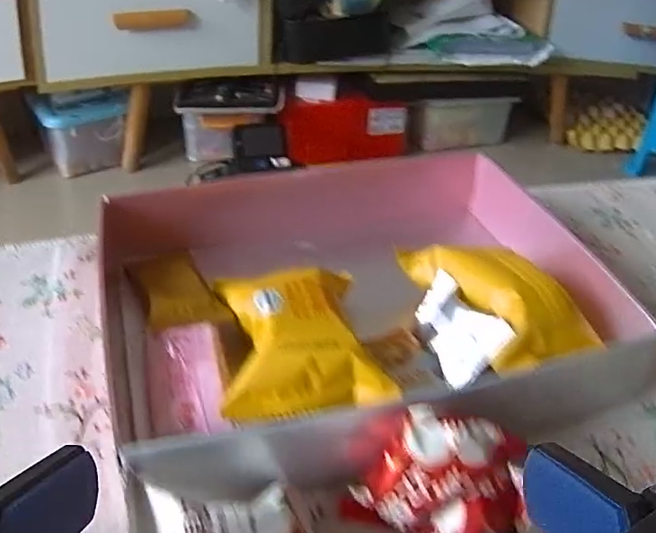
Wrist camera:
(1) What distance separates the surface at x=91, y=197 from the camera? (Unit: centimetres)
Solution: 110.7
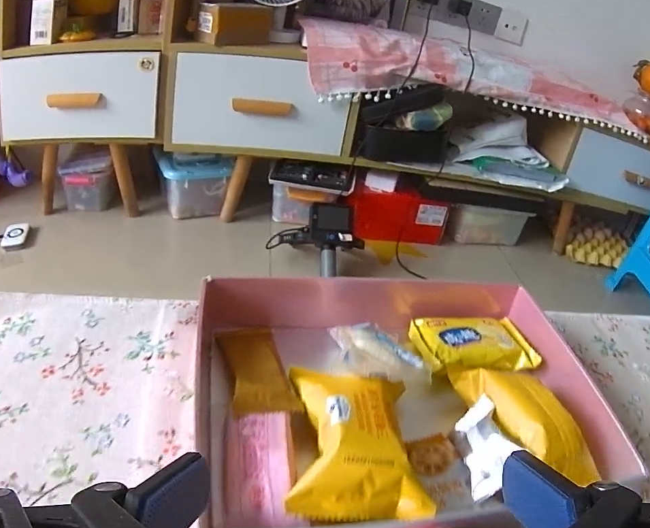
(2) What distance separates the surface at x=383, y=403 from the camera? (Unit: centimetres)
Solution: 26.9
